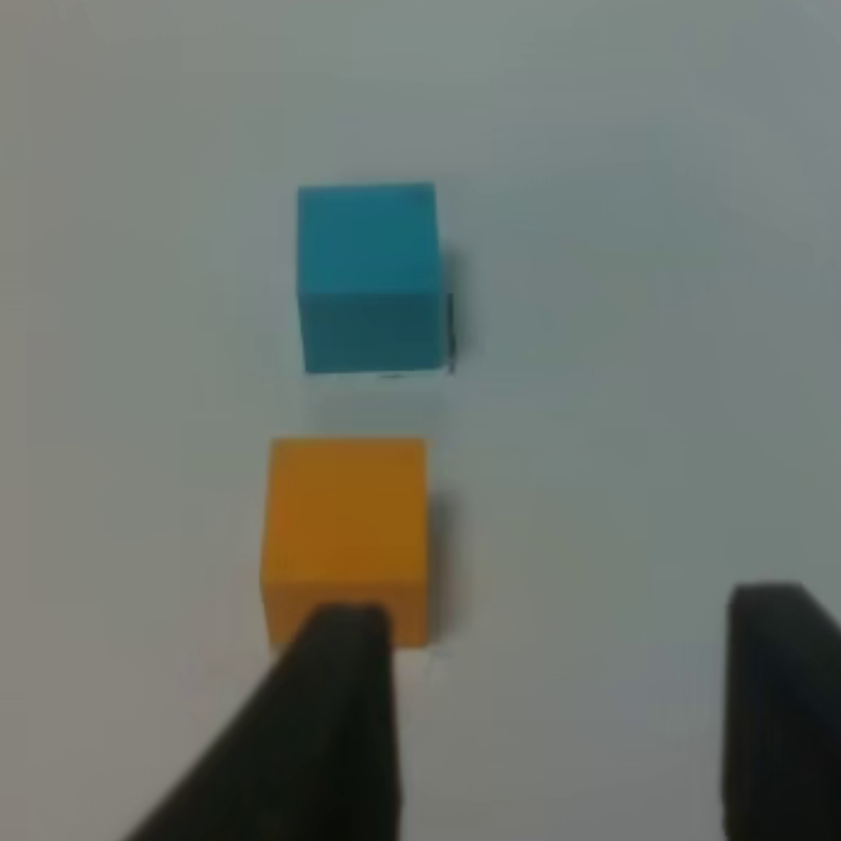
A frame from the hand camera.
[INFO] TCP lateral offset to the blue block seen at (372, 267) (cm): 3.5 left
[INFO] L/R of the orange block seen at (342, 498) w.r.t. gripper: left
